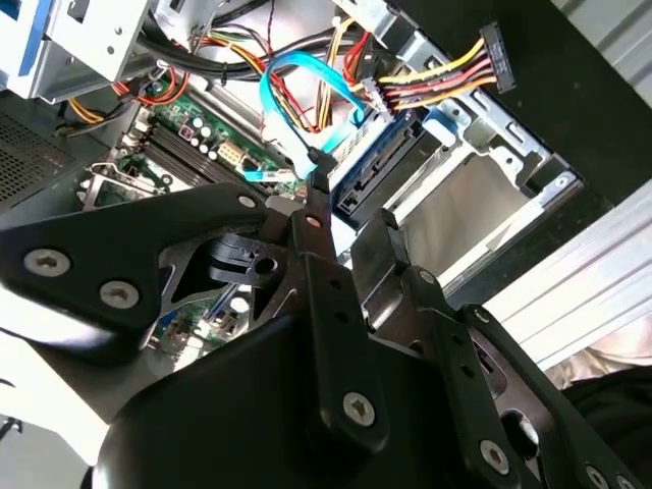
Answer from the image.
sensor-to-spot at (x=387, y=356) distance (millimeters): 87
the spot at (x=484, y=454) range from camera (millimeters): 67
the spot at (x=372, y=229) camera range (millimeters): 148
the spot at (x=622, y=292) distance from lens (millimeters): 407
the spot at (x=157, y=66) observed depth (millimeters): 307
